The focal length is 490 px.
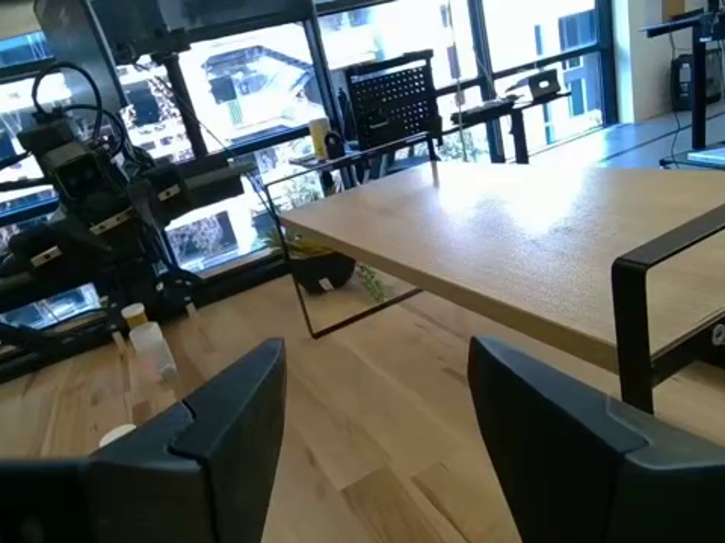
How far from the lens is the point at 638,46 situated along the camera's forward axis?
4663mm

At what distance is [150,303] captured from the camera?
697 millimetres

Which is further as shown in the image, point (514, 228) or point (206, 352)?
point (206, 352)

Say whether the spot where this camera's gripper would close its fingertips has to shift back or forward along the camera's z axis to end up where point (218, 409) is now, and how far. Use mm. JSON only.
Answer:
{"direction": "back", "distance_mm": 39}

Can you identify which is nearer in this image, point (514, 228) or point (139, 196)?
point (514, 228)

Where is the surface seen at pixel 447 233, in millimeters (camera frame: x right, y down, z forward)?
(55, -25, 321)

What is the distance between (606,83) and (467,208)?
530.8 centimetres

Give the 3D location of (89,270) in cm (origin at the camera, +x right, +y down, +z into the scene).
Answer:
(-29.6, -0.1, 51.4)

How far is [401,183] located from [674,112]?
5.638 metres

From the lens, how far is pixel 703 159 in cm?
320.9

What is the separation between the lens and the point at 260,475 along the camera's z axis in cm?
8.1

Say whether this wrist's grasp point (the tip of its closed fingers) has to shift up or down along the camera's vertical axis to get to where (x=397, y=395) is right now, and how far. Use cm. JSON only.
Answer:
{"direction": "down", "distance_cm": 8.8}

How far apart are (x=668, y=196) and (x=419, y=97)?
89.06 inches

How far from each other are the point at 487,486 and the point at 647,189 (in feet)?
0.691

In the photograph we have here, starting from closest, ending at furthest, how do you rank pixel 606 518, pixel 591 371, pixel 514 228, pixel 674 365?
pixel 606 518 < pixel 674 365 < pixel 514 228 < pixel 591 371

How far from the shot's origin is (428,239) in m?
0.321

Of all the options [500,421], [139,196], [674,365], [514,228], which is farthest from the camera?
[139,196]

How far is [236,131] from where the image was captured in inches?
129.46

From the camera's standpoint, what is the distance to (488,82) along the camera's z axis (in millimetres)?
4285

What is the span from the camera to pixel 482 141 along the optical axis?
3.714m

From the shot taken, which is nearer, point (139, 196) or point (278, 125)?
point (139, 196)

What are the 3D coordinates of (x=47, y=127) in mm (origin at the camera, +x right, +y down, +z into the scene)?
(-349, -160, 522)

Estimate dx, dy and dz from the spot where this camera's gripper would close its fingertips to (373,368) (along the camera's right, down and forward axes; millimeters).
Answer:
(5, 74, 357)

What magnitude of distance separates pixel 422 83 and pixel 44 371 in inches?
85.35

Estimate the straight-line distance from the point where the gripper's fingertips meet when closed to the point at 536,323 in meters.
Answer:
0.112

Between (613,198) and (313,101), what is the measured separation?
3.389 m

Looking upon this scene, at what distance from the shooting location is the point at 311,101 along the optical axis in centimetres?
344.9
